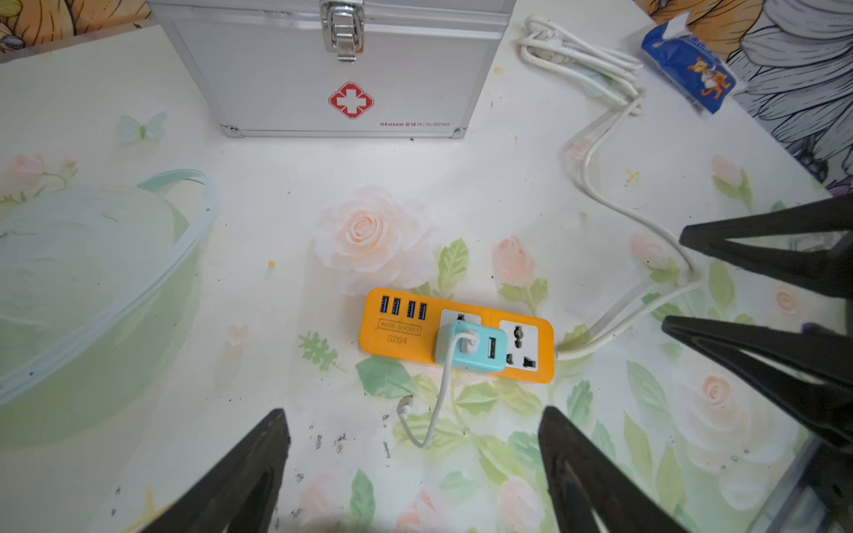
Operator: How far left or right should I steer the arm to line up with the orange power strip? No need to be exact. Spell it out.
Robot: left by one centimetre
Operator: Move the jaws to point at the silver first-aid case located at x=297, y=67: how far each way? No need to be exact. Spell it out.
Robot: left by ten centimetres, up by eleven centimetres
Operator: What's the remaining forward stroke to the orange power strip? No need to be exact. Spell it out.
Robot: thirteen centimetres
